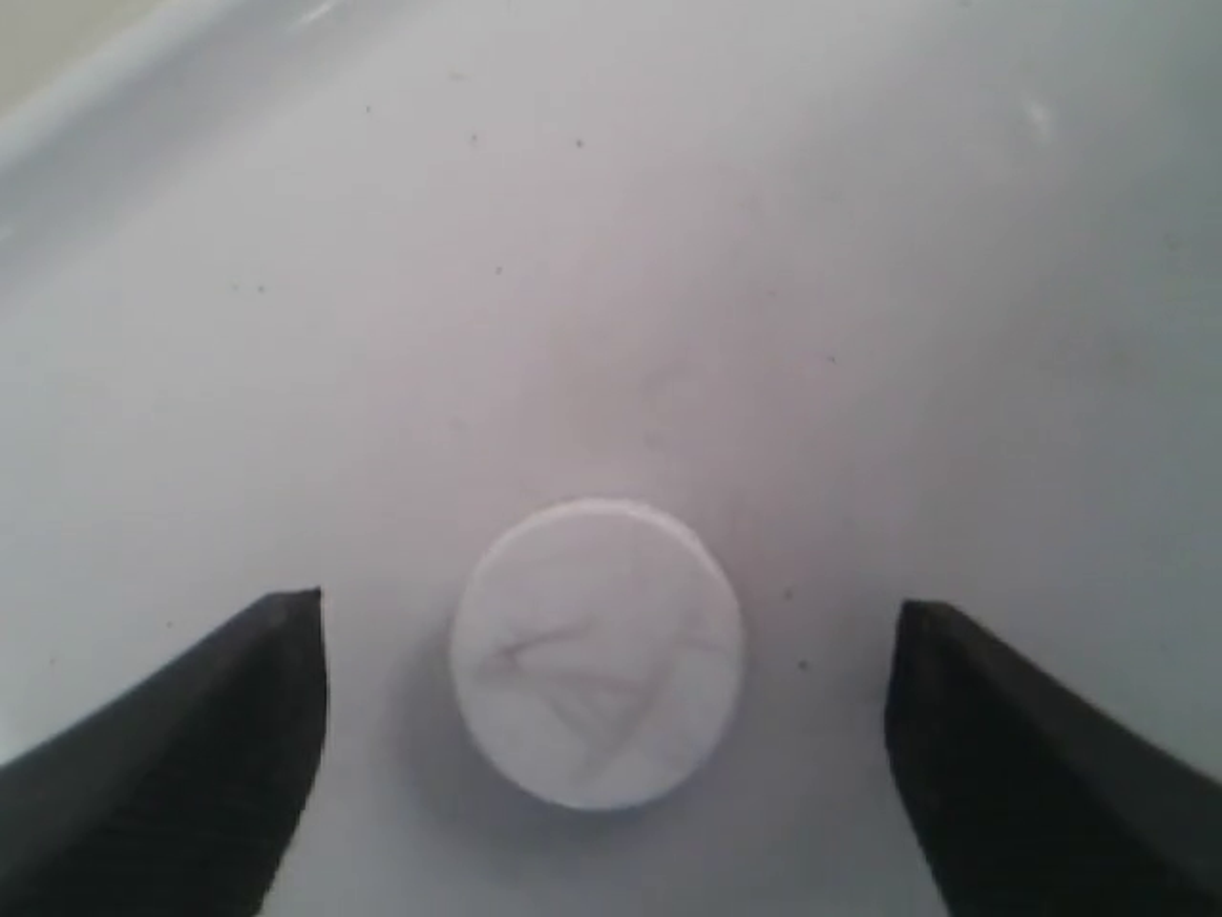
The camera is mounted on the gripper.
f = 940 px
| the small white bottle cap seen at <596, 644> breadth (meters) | 0.040 |
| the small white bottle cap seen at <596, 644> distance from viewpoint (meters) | 0.130 |
